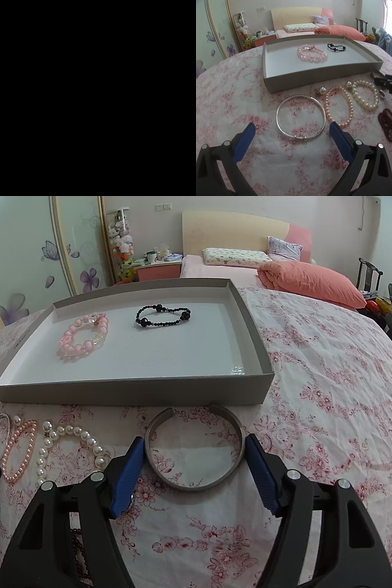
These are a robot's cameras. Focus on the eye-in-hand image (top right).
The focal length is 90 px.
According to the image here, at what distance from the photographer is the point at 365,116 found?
0.114 m

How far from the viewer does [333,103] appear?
13.6 centimetres

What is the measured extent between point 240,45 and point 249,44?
33.0cm

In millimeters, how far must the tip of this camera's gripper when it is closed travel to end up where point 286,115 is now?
14

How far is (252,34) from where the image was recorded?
5.206 ft

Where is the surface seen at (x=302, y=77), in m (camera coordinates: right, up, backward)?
(0.014, 0.032, -0.144)

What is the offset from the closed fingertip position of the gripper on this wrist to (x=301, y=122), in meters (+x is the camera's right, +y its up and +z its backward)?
(0.012, 0.002, 0.008)

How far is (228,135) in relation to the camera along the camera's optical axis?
11.3 centimetres

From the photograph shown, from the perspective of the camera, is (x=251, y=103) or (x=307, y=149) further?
(x=251, y=103)

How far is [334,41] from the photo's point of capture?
0.951 ft

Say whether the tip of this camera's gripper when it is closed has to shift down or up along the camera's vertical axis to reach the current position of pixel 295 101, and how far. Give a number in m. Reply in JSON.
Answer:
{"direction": "up", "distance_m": 0.030}

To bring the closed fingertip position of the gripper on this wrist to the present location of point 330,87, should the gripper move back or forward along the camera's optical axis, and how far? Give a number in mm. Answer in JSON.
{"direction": "forward", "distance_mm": 27}

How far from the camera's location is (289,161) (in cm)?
9.1

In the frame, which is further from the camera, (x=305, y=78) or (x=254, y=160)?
(x=305, y=78)

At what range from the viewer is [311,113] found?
12.9 centimetres

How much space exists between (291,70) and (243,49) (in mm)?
2212

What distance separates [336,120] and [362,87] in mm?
103

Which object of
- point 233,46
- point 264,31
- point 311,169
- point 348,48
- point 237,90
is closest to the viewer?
point 311,169

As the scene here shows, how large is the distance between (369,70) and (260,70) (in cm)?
27.8

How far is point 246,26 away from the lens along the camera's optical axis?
1.290 meters

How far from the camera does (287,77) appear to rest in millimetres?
136

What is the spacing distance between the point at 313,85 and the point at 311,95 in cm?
2.2

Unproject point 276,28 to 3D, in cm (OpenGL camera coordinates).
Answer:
(-38.4, 152.5, -159.3)

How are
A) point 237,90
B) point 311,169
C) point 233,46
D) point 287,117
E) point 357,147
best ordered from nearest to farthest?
1. point 357,147
2. point 311,169
3. point 287,117
4. point 237,90
5. point 233,46

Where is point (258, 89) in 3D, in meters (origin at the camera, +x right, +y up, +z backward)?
(-0.068, 0.016, -0.167)

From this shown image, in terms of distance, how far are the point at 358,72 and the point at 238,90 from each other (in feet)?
0.882
